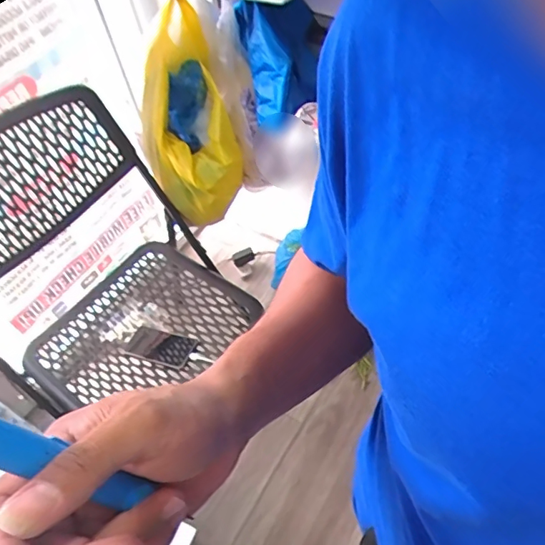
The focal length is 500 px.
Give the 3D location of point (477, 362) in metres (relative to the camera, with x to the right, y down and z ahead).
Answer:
(0.082, 0.036, 0.200)

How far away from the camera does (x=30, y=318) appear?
131.8 cm

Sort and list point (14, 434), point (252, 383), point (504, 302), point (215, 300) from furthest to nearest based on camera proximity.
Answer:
point (215, 300)
point (252, 383)
point (14, 434)
point (504, 302)

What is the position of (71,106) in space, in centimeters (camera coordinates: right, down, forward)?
(-38.7, -32.0, 96.8)

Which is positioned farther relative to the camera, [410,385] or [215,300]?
[215,300]

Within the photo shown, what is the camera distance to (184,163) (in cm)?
109.6

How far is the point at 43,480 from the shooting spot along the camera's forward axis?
0.679 feet

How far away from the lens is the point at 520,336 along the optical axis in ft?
0.606

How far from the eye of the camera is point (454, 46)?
7.69 inches

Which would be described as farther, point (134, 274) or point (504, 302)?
point (134, 274)

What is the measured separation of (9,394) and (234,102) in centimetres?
85.9

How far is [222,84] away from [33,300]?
0.744 meters

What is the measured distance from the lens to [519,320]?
184 millimetres

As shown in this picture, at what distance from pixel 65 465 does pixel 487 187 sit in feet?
0.665

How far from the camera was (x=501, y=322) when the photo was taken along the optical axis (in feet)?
0.625

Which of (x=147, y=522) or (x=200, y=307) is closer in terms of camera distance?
(x=147, y=522)

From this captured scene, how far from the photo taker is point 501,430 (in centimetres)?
19.8

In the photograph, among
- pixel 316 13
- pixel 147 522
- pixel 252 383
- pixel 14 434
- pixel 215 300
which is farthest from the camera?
pixel 215 300

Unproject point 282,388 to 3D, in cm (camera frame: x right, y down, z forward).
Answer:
(0.7, 8.0, 34.6)

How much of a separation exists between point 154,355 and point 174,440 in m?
1.229

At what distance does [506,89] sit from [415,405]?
5.49 inches

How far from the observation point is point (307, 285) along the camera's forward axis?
0.404 meters

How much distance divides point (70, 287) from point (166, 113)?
610 mm
